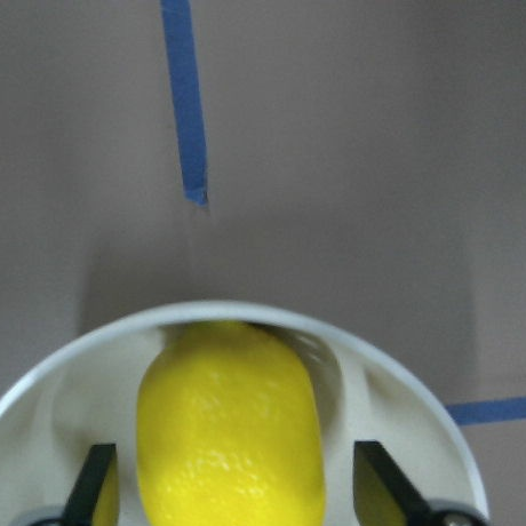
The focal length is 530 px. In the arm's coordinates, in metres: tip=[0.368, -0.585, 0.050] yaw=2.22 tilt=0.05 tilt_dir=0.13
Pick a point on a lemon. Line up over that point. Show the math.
Lemon: at (229, 435)
Where the gripper would land: (233, 465)
Error right in the image: about -0.002 m
Error up in the image: about 0.013 m
Image right, in the arm's axes = (cos(yaw), sin(yaw)) = (cos(2.22), sin(2.22)) = (-0.605, 0.797)
Image up, in the arm's axes = (-sin(yaw), cos(yaw)) = (-0.797, -0.605)
Move = error right * image right + error up * image up = -0.002 * (-0.605, 0.797) + 0.013 * (-0.797, -0.605) = (-0.009, -0.009) m
Target = tip + move = (0.368, -0.585) + (-0.009, -0.009) = (0.359, -0.594) m
Distance to move = sqrt((-0.009)^2 + (-0.009)^2) = 0.013 m
Lined up already (within 0.02 m)? 0.013 < 0.02, so yes
